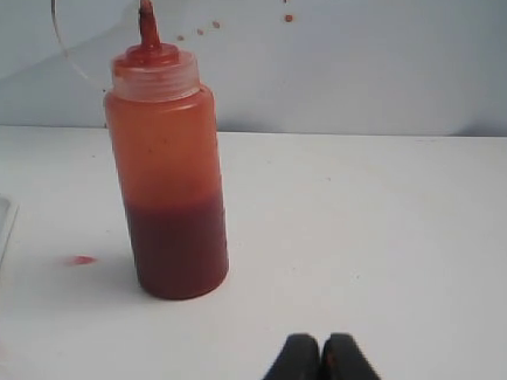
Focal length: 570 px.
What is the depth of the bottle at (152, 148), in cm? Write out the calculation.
True span ≈ 7.0 cm
Endpoints: (114, 156), (216, 136)
Apparent span = sqrt((216 - 114)^2 + (156 - 136)^2) = 104 px
Distance from the camera = focal length * true span / apparent span = 570 * 7.0 / 104 = 38.4 cm
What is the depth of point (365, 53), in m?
0.68
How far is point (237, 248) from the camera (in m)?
0.50
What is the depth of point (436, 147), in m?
0.70
